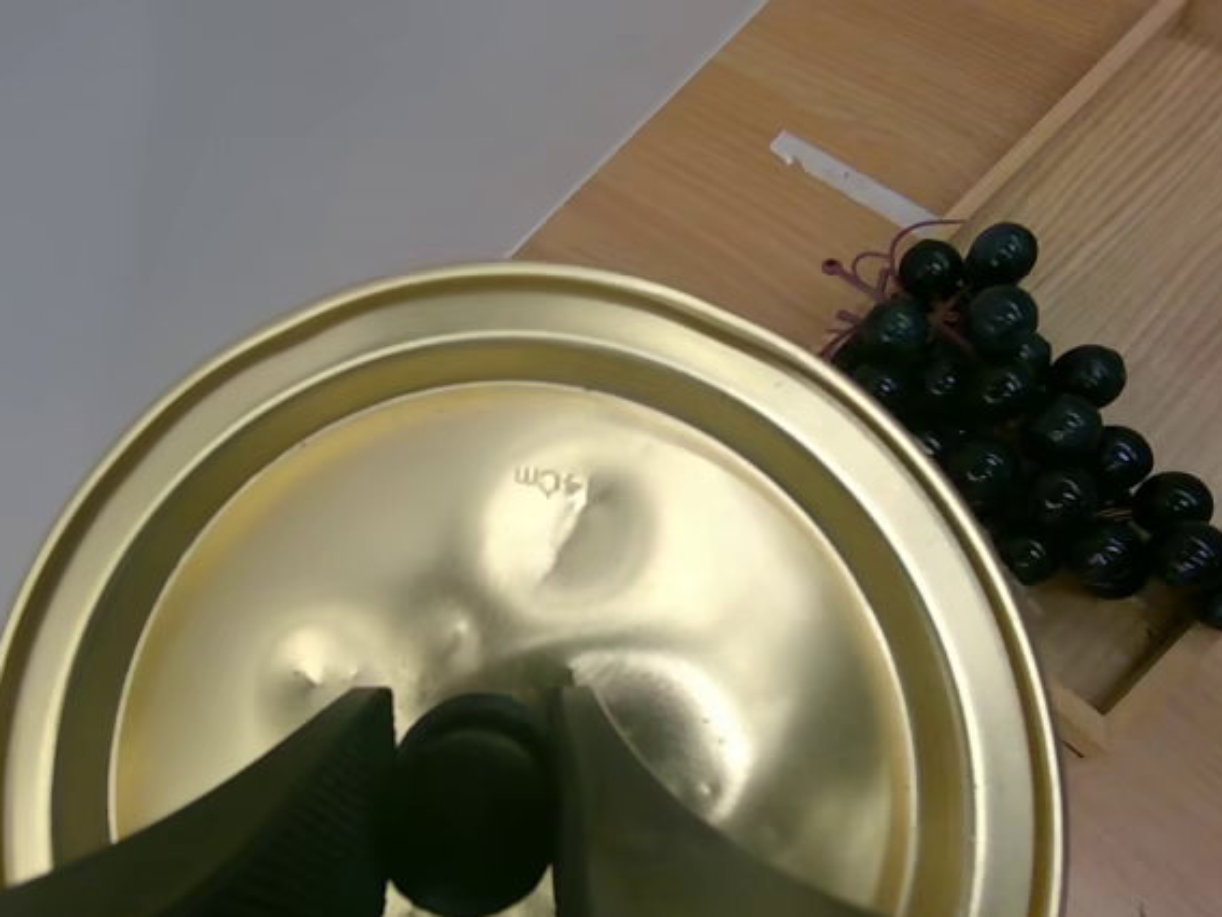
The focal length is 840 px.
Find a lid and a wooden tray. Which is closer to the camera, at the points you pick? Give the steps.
Lid: pixel (452, 478), depth ≈ 14.4 cm
Wooden tray: pixel (1121, 177), depth ≈ 32.1 cm
Compare the depths: 14.4 < 32.1
Closer to the camera: lid
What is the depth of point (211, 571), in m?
0.147
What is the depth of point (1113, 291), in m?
0.309
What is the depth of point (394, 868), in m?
0.113
